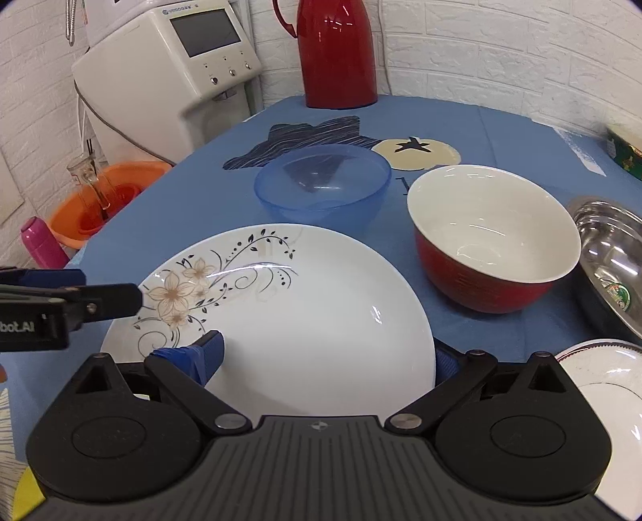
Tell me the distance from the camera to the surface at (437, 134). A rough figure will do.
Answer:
~36 cm
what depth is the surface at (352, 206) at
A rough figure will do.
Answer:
~18 cm
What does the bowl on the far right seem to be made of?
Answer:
It looks like shiny metal, probably stainless steel.
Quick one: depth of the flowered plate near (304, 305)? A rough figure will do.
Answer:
~16 cm
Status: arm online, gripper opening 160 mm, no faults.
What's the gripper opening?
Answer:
The gripper opening is 160 mm.
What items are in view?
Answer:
Plates, bowls, a red jug, an orange basin, a white machine with a screen, a pink bottle and black gripper parts.
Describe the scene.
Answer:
A table with a blue cover holds several plates and bowls, with a large flowered plate in front of the black gripper. A red jug stands at the back by a white brick-patterned wall. To the left are a white machine with a small screen and an orange basin.
